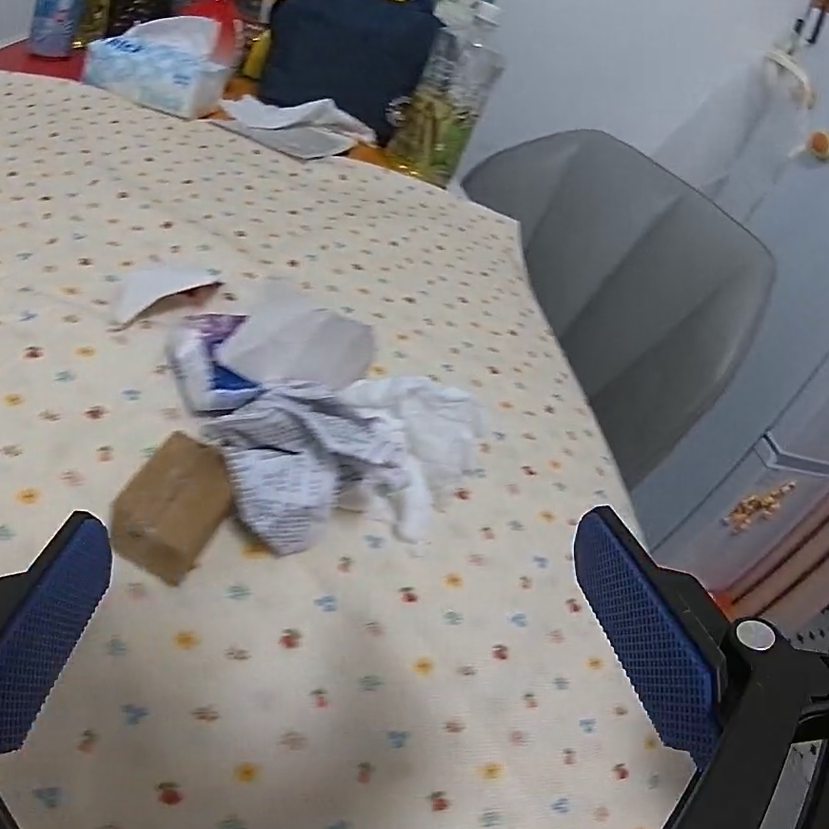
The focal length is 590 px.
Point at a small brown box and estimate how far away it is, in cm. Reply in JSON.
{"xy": [167, 513], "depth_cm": 18.3}
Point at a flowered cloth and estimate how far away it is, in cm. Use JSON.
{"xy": [368, 754], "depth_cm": 16.2}
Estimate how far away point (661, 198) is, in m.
0.71
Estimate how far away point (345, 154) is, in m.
0.65
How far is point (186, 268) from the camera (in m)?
0.32
